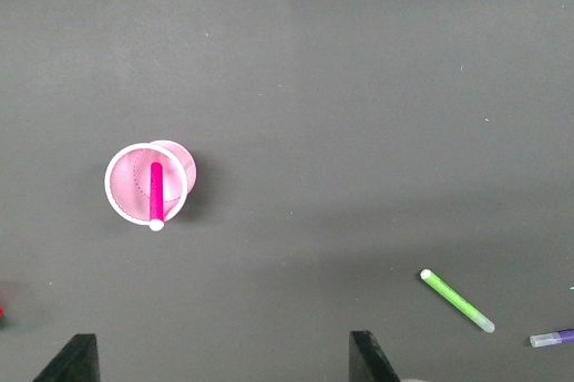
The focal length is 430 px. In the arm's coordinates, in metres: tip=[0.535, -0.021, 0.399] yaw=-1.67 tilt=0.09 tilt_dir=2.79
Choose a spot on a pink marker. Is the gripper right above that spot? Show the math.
Pink marker: pixel (156, 222)
Spot straight below the gripper: (251, 192)
Error right in the image ~ -0.097 m
Error up in the image ~ -0.011 m
Image right, in the arm's axes = (cos(yaw), sin(yaw)) = (cos(-1.67), sin(-1.67)) = (-0.099, -0.995)
Image up, in the arm's axes = (-sin(yaw), cos(yaw)) = (0.995, -0.099)
Move = error right * image right + error up * image up = -0.097 * (-0.099, -0.995) + (-0.011) * (0.995, -0.099) = (-0.001, 0.098) m
New position = tip + move = (0.535, -0.021) + (-0.001, 0.098) = (0.534, 0.077) m
Distance to move = sqrt((-0.001)**2 + 0.098**2) = 0.098 m
Lined up (within 0.02 m)? 0.098 >= 0.02, so no
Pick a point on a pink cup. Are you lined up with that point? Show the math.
Pink cup: pixel (127, 179)
Spot straight below the gripper: (251, 192)
Error right in the image ~ -0.147 m
Error up in the image ~ 0.026 m
Image right, in the arm's axes = (cos(yaw), sin(yaw)) = (cos(-1.67), sin(-1.67)) = (-0.099, -0.995)
Image up, in the arm's axes = (-sin(yaw), cos(yaw)) = (0.995, -0.099)
Move = error right * image right + error up * image up = -0.147 * (-0.099, -0.995) + 0.026 * (0.995, -0.099) = (0.040, 0.144) m
New position = tip + move = (0.535, -0.021) + (0.040, 0.144) = (0.575, 0.123) m
Distance to move = sqrt(0.040**2 + 0.144**2) = 0.149 m
Lined up (within 0.02 m)? 0.149 >= 0.02, so no
